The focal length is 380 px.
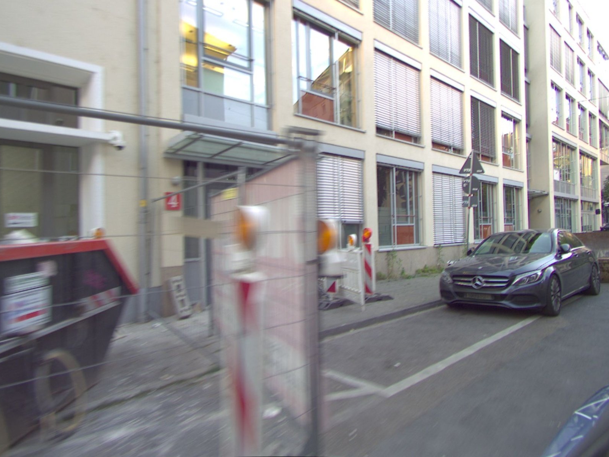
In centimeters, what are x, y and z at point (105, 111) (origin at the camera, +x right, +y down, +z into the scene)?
(-84, -48, 155)

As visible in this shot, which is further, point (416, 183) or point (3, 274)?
point (416, 183)

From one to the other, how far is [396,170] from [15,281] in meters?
12.4

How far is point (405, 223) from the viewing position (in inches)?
474

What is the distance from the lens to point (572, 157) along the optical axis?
25613 millimetres

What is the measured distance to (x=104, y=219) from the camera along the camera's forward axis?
5899 mm

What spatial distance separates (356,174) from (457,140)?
615 centimetres

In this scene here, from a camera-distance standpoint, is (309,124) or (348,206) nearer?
(309,124)

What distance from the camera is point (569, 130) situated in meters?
24.3

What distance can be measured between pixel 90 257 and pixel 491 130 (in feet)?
54.2

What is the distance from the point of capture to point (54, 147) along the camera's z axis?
5.78 meters

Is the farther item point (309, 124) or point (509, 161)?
point (509, 161)

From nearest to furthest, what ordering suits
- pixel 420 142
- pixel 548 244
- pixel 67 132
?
pixel 67 132, pixel 548 244, pixel 420 142

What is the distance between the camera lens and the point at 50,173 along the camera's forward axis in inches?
227

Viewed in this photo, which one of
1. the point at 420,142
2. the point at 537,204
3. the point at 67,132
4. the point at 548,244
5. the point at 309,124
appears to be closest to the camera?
the point at 309,124

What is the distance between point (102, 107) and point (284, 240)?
6913 mm

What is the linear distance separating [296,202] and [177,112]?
6.93 m

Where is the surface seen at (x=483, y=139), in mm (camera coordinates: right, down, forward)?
(7323, -3522, 15937)

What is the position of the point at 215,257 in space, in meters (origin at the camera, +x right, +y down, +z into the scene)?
(-1.25, 0.39, 5.25)

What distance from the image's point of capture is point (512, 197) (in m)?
18.5

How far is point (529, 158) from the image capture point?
23.3m

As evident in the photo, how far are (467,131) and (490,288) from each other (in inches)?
394

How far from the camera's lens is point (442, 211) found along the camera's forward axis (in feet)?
44.2
